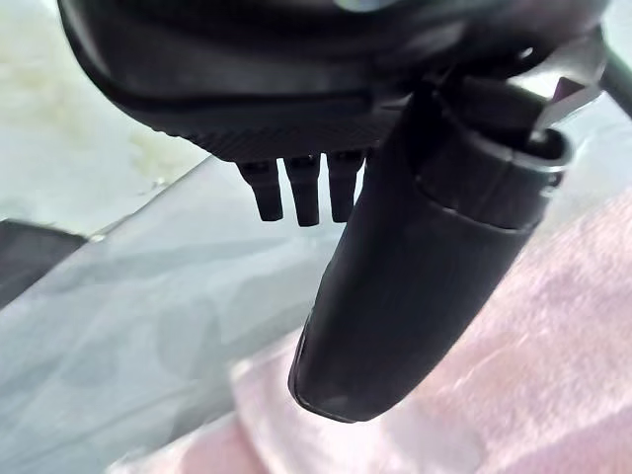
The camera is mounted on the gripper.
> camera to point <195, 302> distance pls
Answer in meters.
0.263 meters
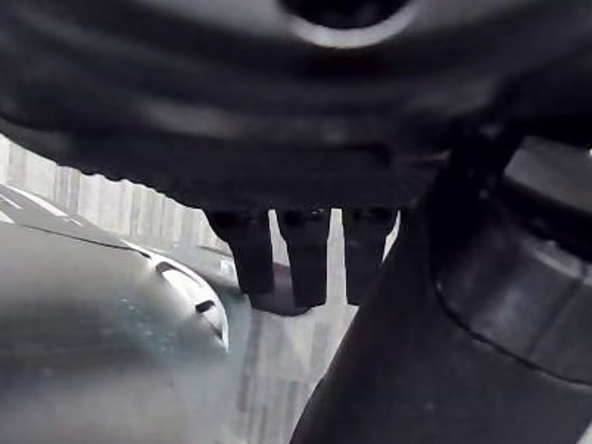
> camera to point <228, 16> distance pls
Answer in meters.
0.052 meters
